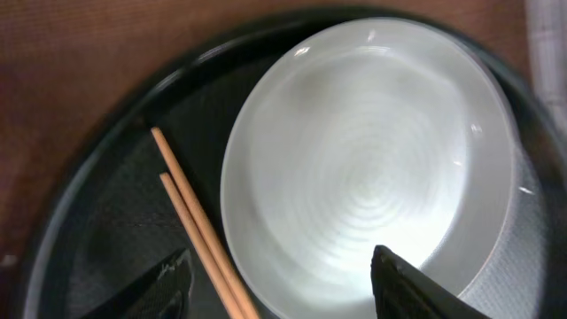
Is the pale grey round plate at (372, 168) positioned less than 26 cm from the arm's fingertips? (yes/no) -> Yes.
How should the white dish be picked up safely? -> It should be gripped gently but securely by its rim and kept level.
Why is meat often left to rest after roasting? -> Resting helps the meat retain its juices when it is carved.
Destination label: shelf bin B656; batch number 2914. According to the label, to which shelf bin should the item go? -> The item should go to shelf bin B656.
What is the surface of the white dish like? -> Plain, smooth and shiny.
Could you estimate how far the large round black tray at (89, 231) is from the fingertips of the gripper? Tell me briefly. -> It's 11.9 cm.
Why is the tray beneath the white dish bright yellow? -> It is not yellow; it is black.
